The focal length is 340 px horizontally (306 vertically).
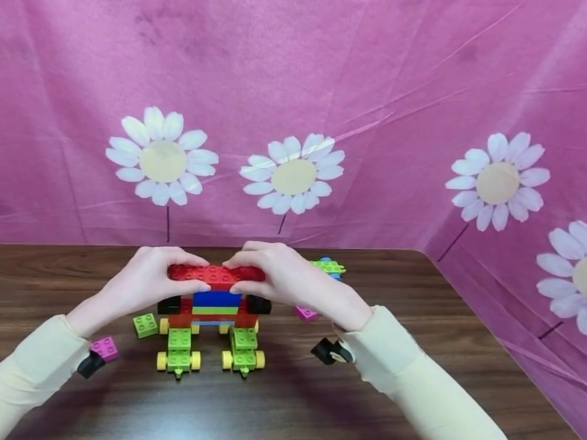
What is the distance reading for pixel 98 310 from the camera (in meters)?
0.316

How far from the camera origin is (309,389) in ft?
1.652

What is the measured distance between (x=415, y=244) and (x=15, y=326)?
818 mm

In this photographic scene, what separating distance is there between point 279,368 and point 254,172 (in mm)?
352

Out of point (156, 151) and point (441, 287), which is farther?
point (441, 287)

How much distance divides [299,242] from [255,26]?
467 millimetres

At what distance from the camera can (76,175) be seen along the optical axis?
1.720 feet

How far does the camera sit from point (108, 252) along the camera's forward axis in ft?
2.019

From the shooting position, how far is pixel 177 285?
0.382 metres

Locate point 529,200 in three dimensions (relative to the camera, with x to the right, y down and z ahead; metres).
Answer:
(0.365, -0.033, 0.644)

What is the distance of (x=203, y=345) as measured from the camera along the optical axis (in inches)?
20.55

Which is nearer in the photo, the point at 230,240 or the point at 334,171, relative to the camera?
the point at 334,171

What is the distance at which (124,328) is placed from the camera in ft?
1.636

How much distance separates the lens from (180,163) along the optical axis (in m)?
0.556

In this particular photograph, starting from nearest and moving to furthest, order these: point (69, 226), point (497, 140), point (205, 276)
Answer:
point (205, 276), point (69, 226), point (497, 140)

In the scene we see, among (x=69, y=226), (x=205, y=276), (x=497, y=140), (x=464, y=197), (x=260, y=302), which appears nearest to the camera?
(x=205, y=276)

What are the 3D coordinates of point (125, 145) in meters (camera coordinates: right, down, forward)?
(-0.259, -0.130, 0.500)

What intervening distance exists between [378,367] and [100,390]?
35.7cm

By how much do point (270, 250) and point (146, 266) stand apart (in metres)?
0.142

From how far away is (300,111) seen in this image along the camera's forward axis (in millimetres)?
534

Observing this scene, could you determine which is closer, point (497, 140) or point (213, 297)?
point (213, 297)

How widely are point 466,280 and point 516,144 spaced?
11.13 inches

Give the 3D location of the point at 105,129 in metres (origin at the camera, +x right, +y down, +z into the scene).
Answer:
(-0.281, -0.153, 0.478)
